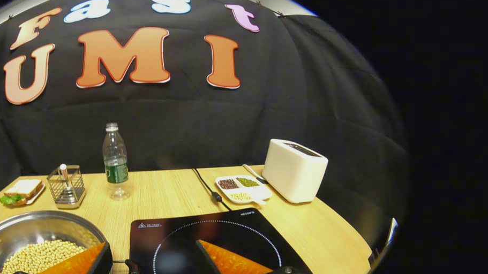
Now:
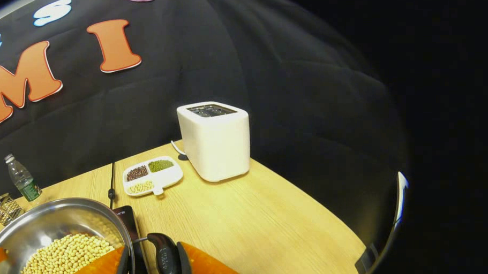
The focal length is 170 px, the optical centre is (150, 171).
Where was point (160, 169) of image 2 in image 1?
[251, 186]
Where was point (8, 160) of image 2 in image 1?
[110, 128]
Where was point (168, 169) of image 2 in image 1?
[257, 187]
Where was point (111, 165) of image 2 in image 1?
[192, 171]
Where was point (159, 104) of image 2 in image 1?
[241, 129]
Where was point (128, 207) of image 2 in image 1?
[252, 210]
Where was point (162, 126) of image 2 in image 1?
[236, 149]
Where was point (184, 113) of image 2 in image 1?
[283, 146]
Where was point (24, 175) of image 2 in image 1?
[121, 153]
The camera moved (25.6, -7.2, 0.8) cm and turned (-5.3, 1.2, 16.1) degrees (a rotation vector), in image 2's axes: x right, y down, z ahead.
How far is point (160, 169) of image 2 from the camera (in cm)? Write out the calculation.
Match in image 1: (251, 186)
Lens distortion: too large to triangulate
Depth: about 43.6 cm
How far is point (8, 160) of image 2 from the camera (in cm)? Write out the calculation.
Match in image 1: (110, 128)
Lens distortion: too large to triangulate
Depth: about 34.6 cm
